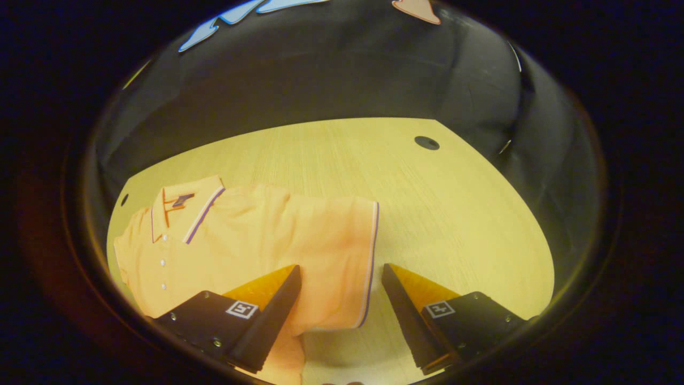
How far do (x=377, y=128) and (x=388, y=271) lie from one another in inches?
11.77

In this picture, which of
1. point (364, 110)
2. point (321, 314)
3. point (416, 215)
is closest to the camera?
point (321, 314)

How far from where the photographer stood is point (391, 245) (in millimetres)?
159

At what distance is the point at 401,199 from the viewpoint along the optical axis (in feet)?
0.647

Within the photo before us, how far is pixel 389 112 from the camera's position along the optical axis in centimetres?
37.0

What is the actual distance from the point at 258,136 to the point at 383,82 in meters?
0.308

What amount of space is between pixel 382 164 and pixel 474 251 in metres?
0.183

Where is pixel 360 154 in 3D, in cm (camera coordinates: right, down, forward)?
(2.8, -7.5, 25.9)

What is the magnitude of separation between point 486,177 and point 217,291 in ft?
1.390

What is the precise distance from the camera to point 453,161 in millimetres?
250

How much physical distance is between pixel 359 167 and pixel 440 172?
12.5cm

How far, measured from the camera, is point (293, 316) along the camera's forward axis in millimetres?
111

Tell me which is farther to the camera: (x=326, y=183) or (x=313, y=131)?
(x=313, y=131)

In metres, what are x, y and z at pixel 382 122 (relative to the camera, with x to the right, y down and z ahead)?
(0.090, -0.190, 0.345)

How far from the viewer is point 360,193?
20.3cm

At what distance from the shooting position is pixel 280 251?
6.13 inches

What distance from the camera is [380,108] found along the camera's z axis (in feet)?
1.173

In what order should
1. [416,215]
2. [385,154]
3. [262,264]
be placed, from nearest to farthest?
1. [262,264]
2. [416,215]
3. [385,154]

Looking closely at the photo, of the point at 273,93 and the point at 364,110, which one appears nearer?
the point at 273,93

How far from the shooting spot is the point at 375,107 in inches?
13.95

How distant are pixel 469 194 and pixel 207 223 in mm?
366

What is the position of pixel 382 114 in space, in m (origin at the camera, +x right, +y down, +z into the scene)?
(0.099, -0.233, 0.373)

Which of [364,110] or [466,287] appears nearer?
[466,287]
